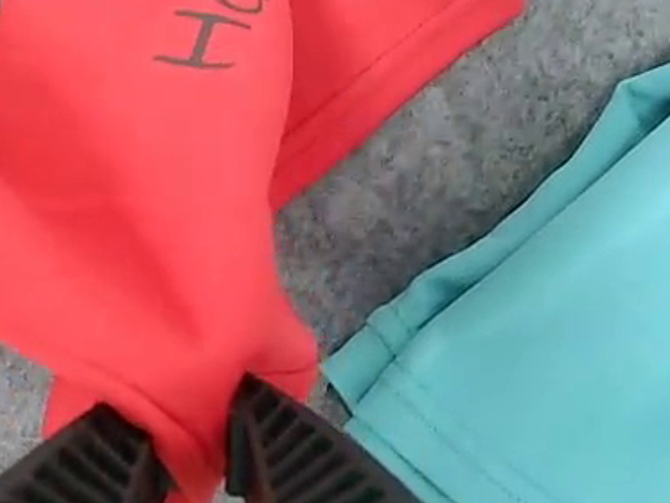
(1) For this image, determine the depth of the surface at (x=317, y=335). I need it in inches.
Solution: 9.9
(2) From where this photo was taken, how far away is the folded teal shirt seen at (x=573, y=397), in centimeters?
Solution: 23.6
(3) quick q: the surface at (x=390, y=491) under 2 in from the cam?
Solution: no
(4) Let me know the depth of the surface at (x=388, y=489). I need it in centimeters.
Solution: 10.2
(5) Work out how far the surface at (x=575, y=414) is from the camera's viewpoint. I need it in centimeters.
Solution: 23.6
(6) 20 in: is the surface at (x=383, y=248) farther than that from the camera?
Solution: no
